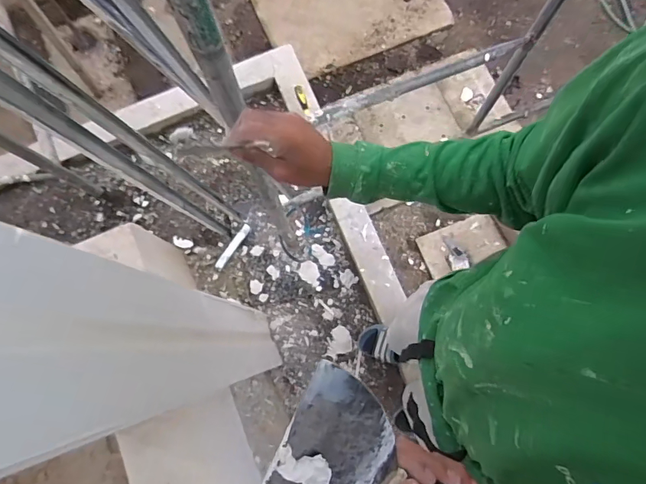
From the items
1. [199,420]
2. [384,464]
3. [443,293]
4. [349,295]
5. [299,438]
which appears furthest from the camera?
[349,295]

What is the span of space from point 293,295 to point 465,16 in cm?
190.1

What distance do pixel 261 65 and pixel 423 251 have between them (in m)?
1.117

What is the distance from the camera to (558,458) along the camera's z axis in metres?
0.310

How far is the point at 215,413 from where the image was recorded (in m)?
1.270

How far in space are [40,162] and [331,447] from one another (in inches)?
57.08

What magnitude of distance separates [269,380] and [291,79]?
3.786 ft

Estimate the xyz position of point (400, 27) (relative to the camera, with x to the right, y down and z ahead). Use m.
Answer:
(0.436, -1.199, 2.383)

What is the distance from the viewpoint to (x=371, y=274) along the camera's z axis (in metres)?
1.515

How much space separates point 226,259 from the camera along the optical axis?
1593 mm

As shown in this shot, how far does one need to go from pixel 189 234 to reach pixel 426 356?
4.177 ft

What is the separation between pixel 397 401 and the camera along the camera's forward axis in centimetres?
154.7

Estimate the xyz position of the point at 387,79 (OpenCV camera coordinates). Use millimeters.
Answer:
(351, -878, 2304)

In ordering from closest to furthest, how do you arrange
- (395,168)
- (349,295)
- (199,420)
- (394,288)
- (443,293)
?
(395,168) < (443,293) < (199,420) < (394,288) < (349,295)

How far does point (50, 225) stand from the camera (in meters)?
1.658

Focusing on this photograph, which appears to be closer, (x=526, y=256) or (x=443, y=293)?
(x=526, y=256)

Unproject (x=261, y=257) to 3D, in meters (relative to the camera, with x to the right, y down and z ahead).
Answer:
(-0.234, 0.059, 1.613)

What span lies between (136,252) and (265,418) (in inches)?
28.05

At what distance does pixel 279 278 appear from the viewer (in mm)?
1603

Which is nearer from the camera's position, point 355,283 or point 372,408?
point 372,408

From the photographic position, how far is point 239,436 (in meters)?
1.326

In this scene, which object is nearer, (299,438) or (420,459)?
(299,438)

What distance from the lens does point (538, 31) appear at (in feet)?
2.641
